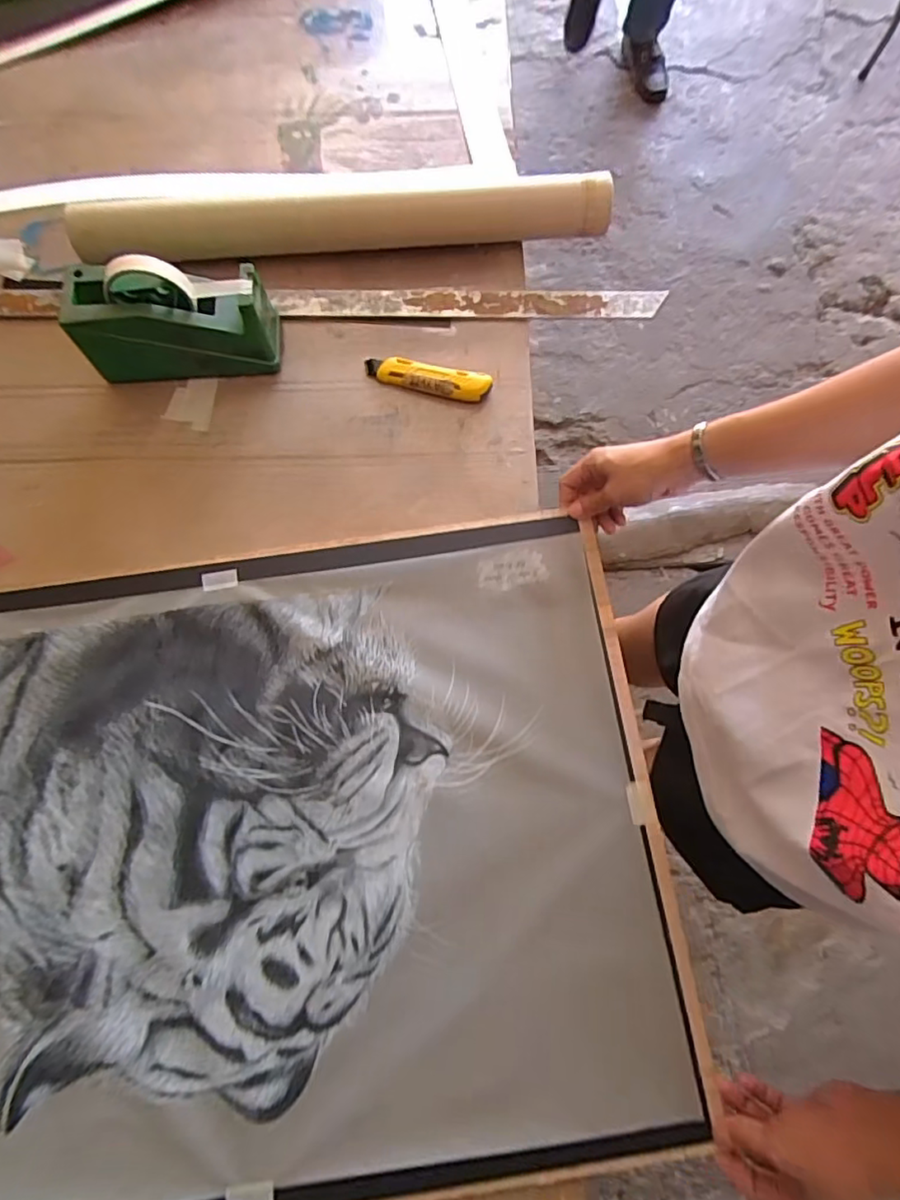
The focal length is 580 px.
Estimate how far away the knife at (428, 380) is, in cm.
65.9
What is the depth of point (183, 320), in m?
0.58
